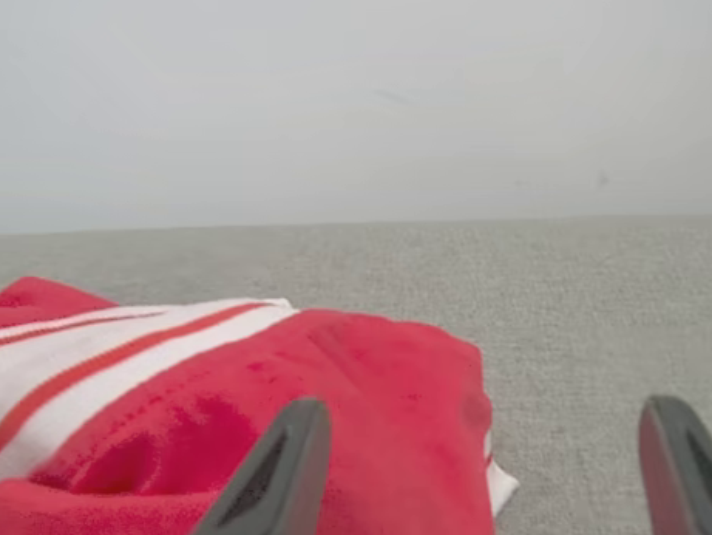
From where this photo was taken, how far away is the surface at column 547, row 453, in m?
0.232 m
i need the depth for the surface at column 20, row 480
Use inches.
6.0 in
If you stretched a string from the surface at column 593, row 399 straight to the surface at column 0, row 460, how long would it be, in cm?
17.7 cm
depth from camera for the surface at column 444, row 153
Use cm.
54.5 cm
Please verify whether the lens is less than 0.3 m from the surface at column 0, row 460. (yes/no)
yes
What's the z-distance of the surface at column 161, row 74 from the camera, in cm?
53.3 cm
